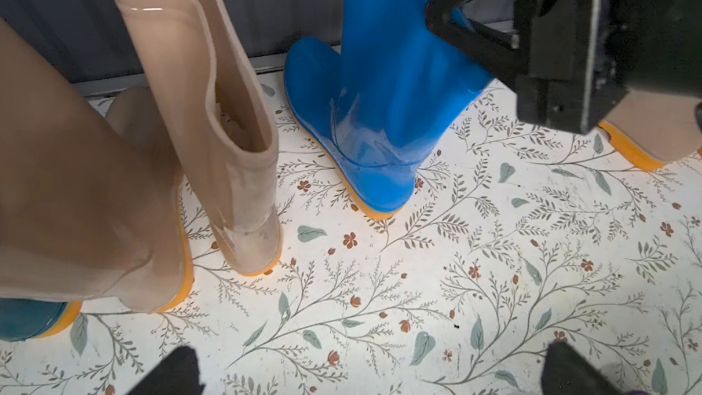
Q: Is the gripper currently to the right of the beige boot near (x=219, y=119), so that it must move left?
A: Yes
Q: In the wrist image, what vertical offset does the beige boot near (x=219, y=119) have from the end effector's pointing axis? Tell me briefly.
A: I'd say 10 millimeters up.
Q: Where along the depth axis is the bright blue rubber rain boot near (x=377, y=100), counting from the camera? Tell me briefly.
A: The camera is 279 millimeters from the bright blue rubber rain boot near (x=377, y=100).
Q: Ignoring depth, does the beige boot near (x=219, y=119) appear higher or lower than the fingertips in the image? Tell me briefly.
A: In the image, the beige boot near (x=219, y=119) appears higher than the fingertips.
